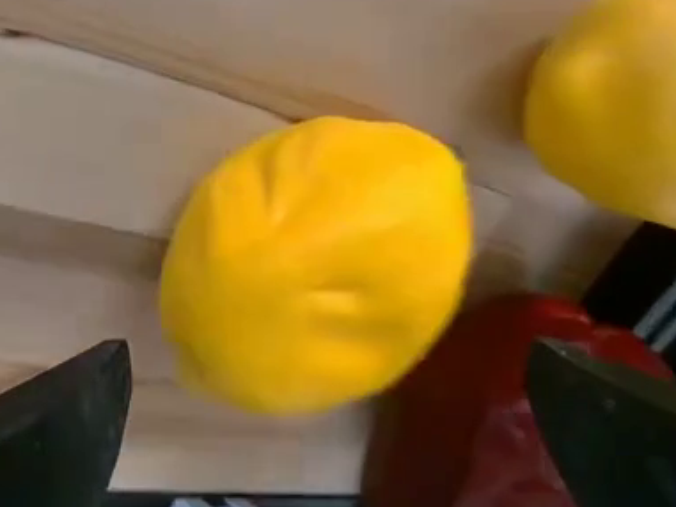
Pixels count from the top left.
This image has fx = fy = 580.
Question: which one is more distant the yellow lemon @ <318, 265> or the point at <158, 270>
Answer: The point at <158, 270> is further.

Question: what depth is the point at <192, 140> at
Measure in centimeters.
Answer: Looks like 12.1 cm.

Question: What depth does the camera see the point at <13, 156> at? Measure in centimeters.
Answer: Roughly 11.0 cm.

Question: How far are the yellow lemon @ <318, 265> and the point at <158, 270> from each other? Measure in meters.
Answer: It comes to 0.057 m.

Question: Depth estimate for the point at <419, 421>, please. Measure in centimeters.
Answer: About 14.9 cm.

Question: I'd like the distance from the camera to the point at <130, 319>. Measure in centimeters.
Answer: Its depth is about 14.3 cm.

